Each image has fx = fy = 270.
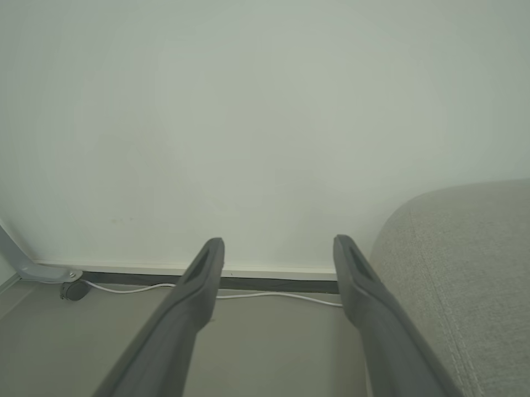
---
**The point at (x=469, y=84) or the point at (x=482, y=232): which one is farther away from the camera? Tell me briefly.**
Probably the point at (x=469, y=84).

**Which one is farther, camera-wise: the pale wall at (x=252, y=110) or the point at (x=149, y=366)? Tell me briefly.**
The pale wall at (x=252, y=110) is further away.

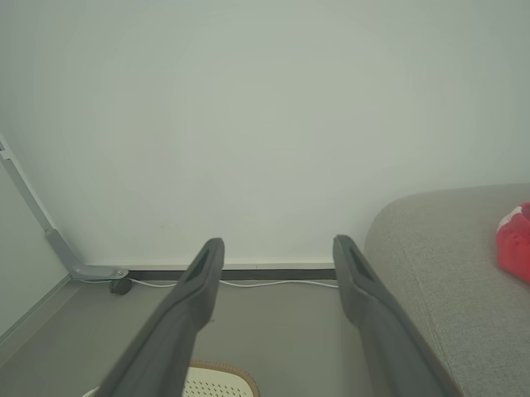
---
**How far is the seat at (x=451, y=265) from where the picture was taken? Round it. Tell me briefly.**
Depth: 31 cm.

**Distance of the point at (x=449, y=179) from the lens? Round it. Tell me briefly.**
Estimated at 62 cm.

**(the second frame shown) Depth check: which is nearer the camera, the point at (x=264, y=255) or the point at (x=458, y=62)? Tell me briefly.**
Should be the point at (x=458, y=62).

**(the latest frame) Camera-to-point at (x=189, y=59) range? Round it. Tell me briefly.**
Close to 61 cm.

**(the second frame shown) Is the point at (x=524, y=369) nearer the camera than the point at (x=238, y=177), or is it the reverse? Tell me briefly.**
Should be the point at (x=524, y=369).

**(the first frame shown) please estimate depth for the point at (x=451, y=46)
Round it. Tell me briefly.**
It's roughly 37 cm from the lens.

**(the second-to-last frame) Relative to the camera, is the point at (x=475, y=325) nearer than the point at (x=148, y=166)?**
Yes.

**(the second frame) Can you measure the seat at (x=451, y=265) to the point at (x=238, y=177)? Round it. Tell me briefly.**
Looks like 53 cm.

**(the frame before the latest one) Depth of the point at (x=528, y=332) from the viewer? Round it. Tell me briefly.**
Looks like 14 cm.

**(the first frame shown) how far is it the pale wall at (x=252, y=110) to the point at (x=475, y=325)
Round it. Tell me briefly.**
Best guess: 42 cm.

